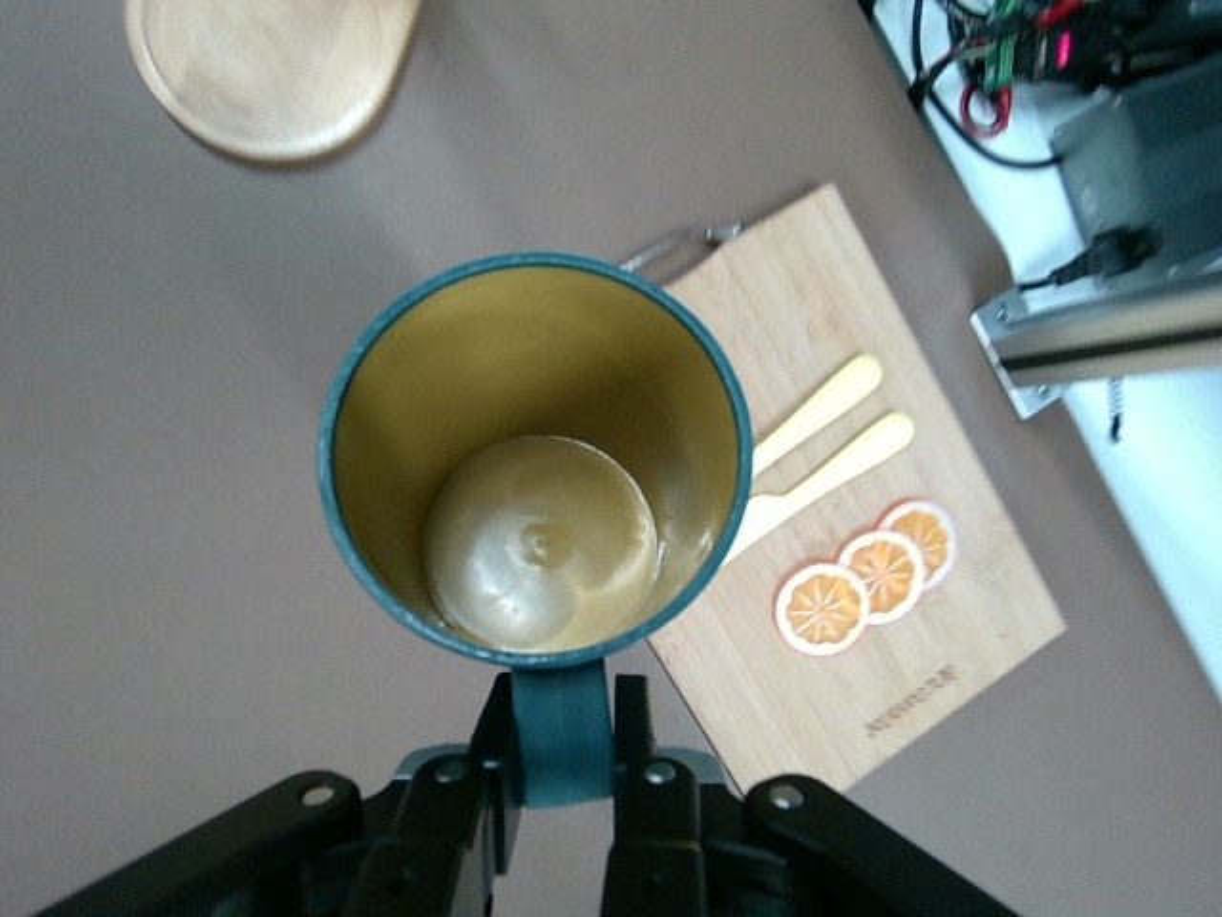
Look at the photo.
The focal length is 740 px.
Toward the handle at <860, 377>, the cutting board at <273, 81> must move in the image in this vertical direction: down.
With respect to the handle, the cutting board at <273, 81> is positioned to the left in the frame.
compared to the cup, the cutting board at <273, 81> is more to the left in this shot.
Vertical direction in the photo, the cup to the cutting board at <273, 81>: up.
